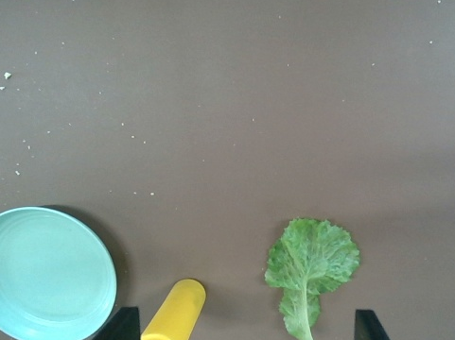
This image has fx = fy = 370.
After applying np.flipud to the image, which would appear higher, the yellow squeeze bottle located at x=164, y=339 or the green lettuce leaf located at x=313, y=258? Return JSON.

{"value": "the yellow squeeze bottle"}

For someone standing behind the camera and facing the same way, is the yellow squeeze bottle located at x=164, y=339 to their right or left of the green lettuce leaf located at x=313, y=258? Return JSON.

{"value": "left"}

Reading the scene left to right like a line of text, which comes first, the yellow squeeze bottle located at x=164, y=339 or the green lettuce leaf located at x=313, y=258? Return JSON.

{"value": "the yellow squeeze bottle"}

